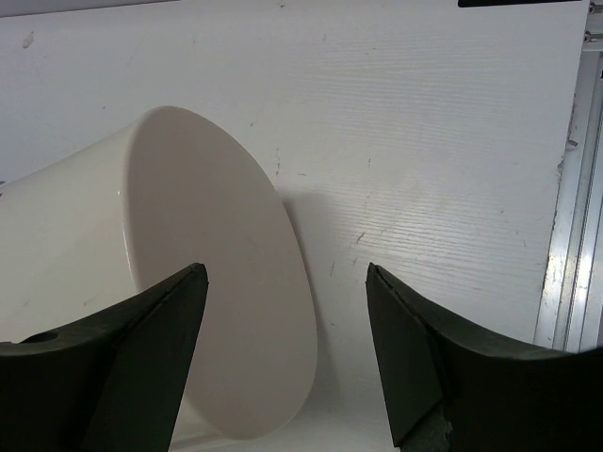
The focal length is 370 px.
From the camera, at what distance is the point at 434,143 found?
1.200 ft

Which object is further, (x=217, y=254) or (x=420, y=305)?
(x=217, y=254)

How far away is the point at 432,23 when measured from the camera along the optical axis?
38.4 centimetres

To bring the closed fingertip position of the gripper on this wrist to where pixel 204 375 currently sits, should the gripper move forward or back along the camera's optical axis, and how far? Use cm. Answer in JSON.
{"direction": "forward", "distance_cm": 3.1}

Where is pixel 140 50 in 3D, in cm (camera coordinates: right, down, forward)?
(-23.9, -26.9, 54.2)

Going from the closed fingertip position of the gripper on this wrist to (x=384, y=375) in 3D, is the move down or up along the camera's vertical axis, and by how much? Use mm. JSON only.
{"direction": "down", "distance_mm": 31}

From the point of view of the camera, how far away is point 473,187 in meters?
0.346

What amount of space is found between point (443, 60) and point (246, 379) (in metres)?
0.354

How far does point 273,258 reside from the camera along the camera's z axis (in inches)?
11.70

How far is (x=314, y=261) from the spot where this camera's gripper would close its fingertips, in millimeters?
245

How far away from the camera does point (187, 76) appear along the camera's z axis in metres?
0.500

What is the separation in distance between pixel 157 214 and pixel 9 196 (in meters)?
0.100

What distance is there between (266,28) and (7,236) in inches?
15.30

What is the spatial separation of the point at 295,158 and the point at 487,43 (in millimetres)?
225

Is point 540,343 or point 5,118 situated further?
point 5,118

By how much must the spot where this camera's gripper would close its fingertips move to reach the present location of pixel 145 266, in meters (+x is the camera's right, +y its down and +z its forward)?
(-0.065, -0.001, 0.018)

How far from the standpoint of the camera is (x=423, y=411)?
0.083 metres

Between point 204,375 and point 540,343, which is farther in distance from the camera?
point 540,343

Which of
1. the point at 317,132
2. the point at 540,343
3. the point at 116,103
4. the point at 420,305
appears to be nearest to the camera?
the point at 420,305

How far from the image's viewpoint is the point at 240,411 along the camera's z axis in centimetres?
19.9

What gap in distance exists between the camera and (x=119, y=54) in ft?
1.834

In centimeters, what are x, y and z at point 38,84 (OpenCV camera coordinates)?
(-45.2, -25.3, 62.5)

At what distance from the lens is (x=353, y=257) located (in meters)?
0.379

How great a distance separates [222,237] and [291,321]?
98mm

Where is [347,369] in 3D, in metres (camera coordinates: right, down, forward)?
(0.045, 0.137, 0.365)

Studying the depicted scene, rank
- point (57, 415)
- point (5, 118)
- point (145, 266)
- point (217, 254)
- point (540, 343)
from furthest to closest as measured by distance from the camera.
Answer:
point (5, 118) → point (540, 343) → point (217, 254) → point (145, 266) → point (57, 415)

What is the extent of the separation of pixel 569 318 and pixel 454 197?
140 millimetres
